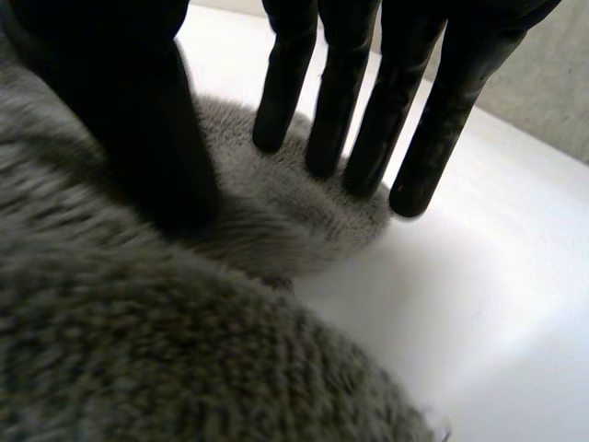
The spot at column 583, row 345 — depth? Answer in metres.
0.169 m.
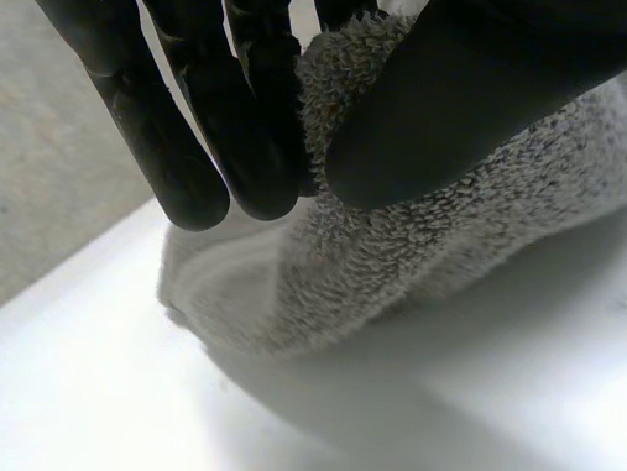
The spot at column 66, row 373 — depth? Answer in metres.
0.374 m.
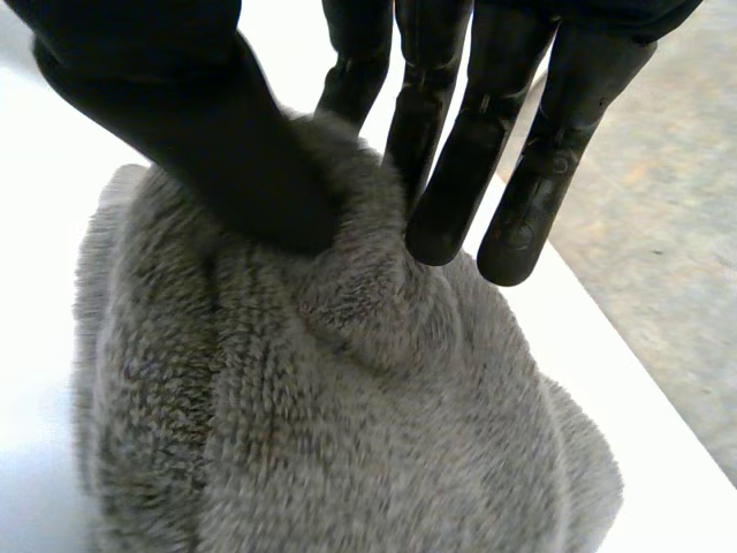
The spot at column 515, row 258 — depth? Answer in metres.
0.118 m.
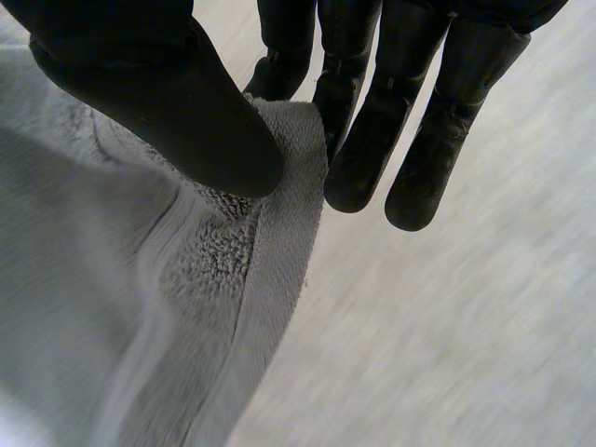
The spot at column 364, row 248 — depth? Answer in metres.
0.522 m.
